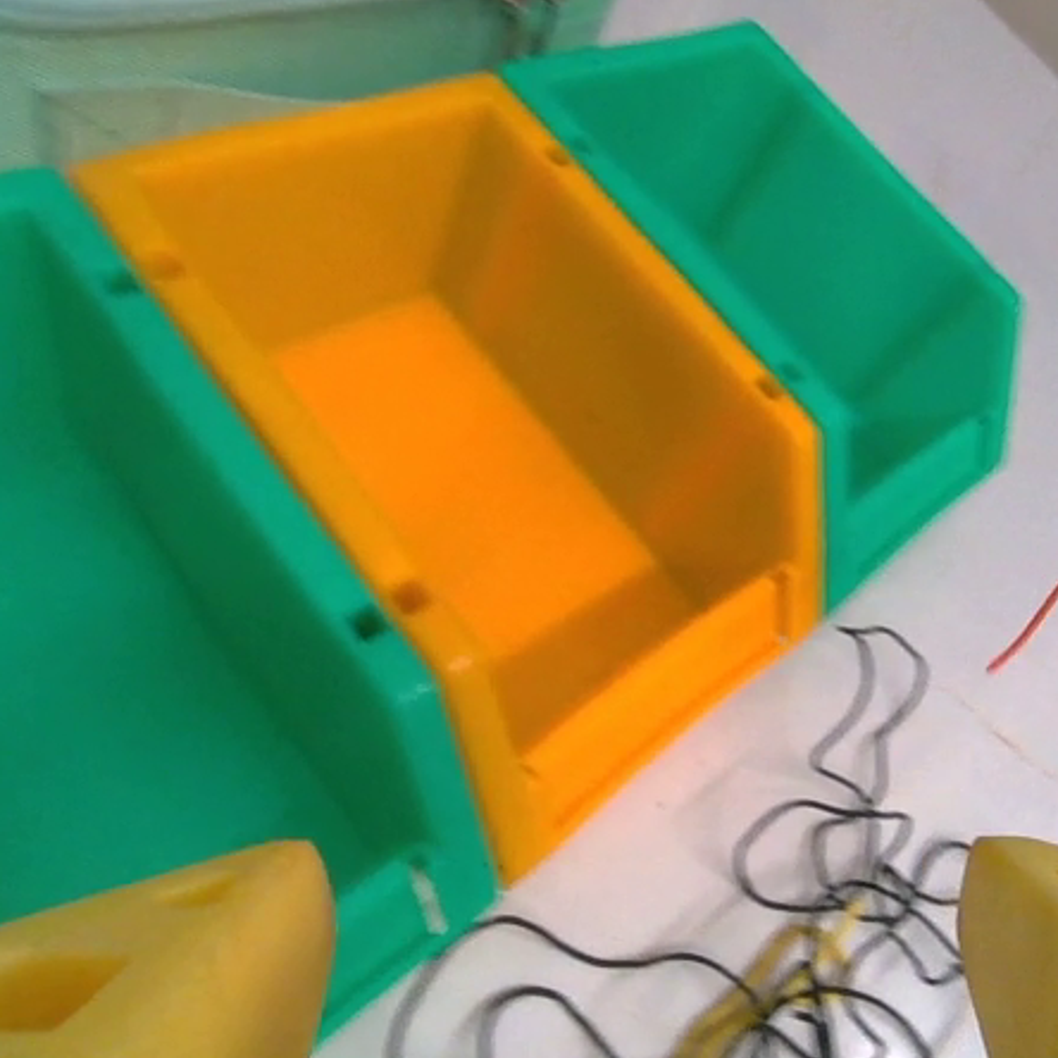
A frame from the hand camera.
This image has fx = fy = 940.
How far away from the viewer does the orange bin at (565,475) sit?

30.0cm

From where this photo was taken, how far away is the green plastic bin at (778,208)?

34.8cm

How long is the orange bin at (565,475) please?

17.7cm

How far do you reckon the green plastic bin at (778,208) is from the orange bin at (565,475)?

13.6cm

